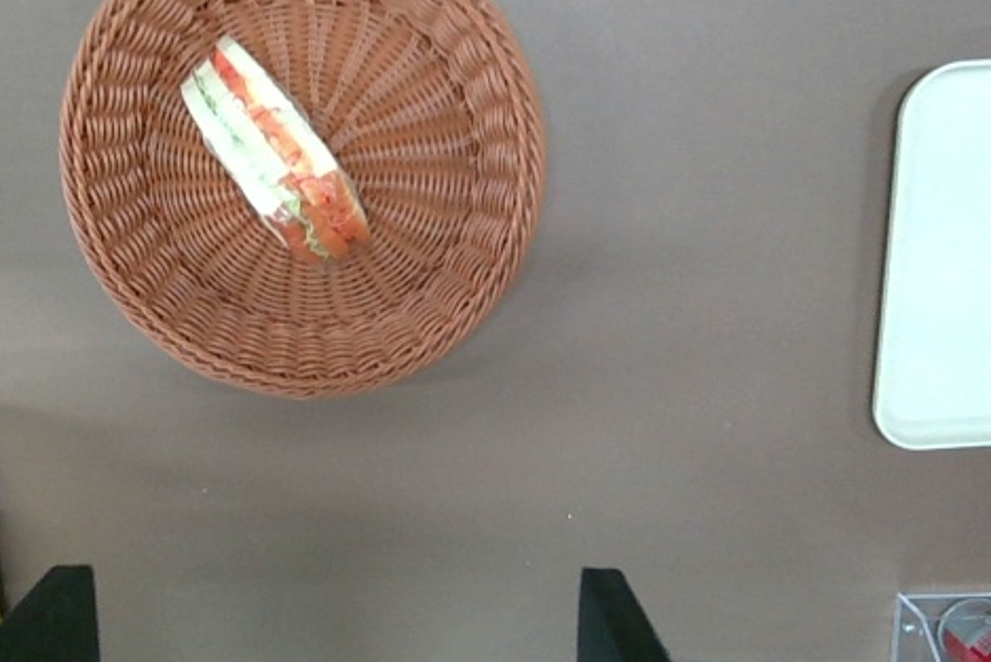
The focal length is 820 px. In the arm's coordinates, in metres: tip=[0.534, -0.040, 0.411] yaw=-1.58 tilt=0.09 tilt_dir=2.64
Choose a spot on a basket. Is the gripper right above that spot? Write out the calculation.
Basket: at (429, 214)
Spot straight below the gripper: (409, 248)
Offset right in the image ≈ 0.014 m
Offset up in the image ≈ 0.023 m
Image right, in the arm's axes = (cos(yaw), sin(yaw)) = (cos(-1.58), sin(-1.58)) = (-0.009, -1.000)
Image up, in the arm's axes = (-sin(yaw), cos(yaw)) = (1.000, -0.009)
Move = offset right × image right + offset up × image up = 0.014 × (-0.009, -1.000) + 0.023 × (1.000, -0.009) = (0.023, -0.014) m
Target = tip + move = (0.534, -0.040) + (0.023, -0.014) = (0.557, -0.054) m
Distance to move = √(0.023² + (-0.014)²) = 0.027 m
Lined up (within 0.02 m)? 0.027 ≥ 0.02, so no
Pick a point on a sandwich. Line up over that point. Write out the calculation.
Sandwich: at (273, 151)
Spot straight below the gripper: (409, 248)
Offset right in the image ≈ -0.071 m
Offset up in the image ≈ 0.070 m
Image right, in the arm's axes = (cos(yaw), sin(yaw)) = (cos(-1.58), sin(-1.58)) = (-0.009, -1.000)
Image up, in the arm's axes = (-sin(yaw), cos(yaw)) = (1.000, -0.009)
Move = offset right × image right + offset up × image up = -0.071 × (-0.009, -1.000) + 0.070 × (1.000, -0.009) = (0.071, 0.070) m
Target = tip + move = (0.534, -0.040) + (0.071, 0.070) = (0.605, 0.030) m
Distance to move = √(0.071² + 0.070²) = 0.100 m
Already lined up (within 0.02 m)? 0.100 ≥ 0.02, so no
